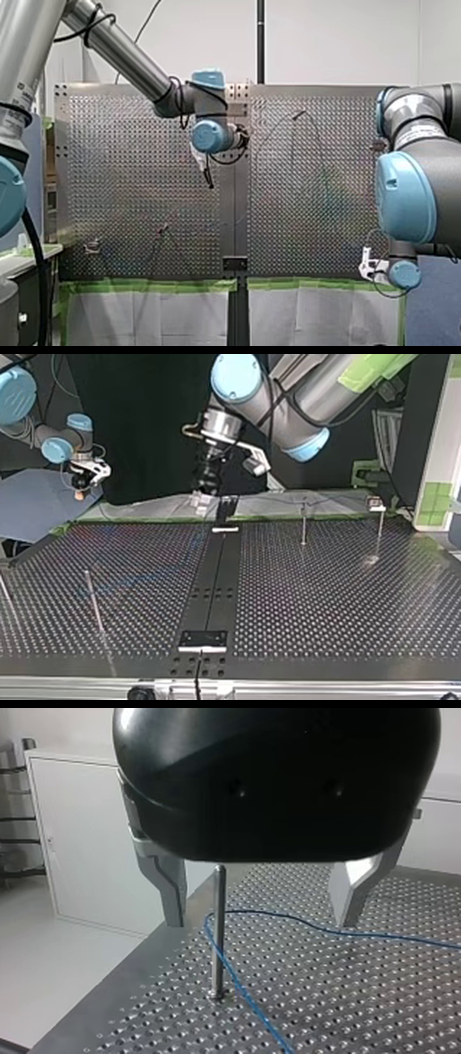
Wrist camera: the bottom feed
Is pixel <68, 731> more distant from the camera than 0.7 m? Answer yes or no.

Yes

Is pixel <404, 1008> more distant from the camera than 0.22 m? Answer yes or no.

Yes

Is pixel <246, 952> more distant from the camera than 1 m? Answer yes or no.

No

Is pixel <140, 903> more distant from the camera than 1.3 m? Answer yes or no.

Yes

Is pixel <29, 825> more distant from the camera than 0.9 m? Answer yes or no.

Yes

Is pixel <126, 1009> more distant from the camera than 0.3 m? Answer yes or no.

Yes

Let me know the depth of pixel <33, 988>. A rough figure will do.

Pixel <33, 988> sits about 1.5 m away.

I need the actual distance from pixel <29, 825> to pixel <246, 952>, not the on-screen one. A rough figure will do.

approx 1.8 m

